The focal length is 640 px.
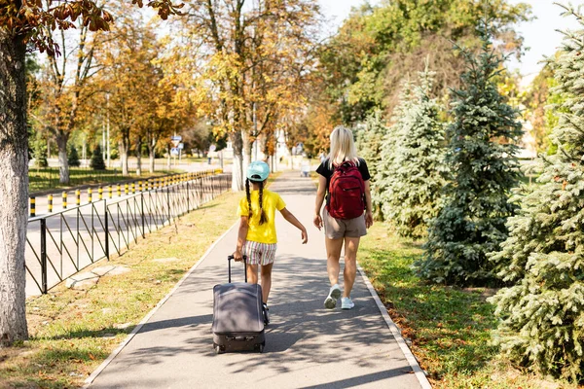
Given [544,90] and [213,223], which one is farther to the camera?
[544,90]

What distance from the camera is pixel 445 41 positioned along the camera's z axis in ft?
119

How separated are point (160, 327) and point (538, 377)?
3845 mm

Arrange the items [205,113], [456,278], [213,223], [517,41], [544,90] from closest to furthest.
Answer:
[456,278] → [213,223] → [205,113] → [517,41] → [544,90]

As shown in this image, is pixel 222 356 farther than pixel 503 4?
No

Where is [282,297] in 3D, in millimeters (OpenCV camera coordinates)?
(-123, 1361, 8492)

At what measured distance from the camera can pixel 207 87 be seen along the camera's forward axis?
30141mm

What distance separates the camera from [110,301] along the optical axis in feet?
27.7

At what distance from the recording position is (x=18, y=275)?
6348 millimetres

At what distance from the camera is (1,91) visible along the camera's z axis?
6156 millimetres

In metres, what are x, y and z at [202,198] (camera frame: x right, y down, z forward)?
(-3.93, 0.19, 28.28)

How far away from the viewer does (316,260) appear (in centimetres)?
1170

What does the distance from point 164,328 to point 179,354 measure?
1.02 metres

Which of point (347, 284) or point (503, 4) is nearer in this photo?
point (347, 284)

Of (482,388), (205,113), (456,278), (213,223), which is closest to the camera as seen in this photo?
(482,388)

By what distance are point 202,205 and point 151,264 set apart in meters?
14.3

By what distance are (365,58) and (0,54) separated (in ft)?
113

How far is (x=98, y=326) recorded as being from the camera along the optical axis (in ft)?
23.3

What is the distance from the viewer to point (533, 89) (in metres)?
61.2

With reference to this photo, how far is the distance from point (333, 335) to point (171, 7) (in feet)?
12.7

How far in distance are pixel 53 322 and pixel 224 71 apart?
22.1 meters

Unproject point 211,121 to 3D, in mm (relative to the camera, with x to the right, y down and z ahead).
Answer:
(-4378, -4006, 34938)

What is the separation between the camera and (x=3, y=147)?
617 cm
